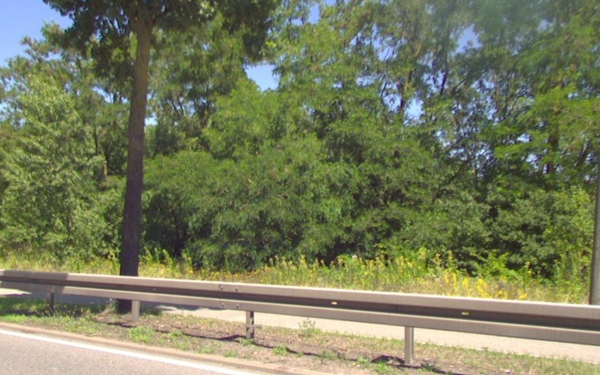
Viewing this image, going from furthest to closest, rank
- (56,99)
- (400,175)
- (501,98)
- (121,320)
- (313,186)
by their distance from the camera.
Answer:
(501,98) → (56,99) → (400,175) → (313,186) → (121,320)

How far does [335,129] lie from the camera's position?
20265 mm

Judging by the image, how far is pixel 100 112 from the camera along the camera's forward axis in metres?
27.9

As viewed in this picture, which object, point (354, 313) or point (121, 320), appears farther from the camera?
point (121, 320)

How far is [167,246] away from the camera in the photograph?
25.5 meters

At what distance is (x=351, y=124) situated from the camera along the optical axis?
20.4 meters

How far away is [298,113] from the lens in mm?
22501

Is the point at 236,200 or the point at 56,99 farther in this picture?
the point at 56,99

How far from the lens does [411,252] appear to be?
18.5 metres

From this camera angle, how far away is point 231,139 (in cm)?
2076

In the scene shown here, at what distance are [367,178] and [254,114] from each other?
4.26 m

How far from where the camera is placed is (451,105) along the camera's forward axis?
792 inches

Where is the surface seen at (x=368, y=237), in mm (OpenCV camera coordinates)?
(2230, 1620, 21319)

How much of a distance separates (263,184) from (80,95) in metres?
13.5

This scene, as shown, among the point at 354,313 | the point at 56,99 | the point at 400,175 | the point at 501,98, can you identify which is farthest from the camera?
the point at 501,98

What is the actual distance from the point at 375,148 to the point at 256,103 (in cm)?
449

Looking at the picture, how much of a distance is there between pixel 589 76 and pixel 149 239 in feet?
56.2

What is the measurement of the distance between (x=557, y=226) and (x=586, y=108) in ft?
9.84

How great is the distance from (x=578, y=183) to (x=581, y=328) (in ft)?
46.1

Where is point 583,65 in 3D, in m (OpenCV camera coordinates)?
(7.69, -3.25, 18.68)

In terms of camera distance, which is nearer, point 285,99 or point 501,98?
point 285,99

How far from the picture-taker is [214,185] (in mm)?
18832

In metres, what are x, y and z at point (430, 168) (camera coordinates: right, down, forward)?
(3.90, -0.53, 19.93)
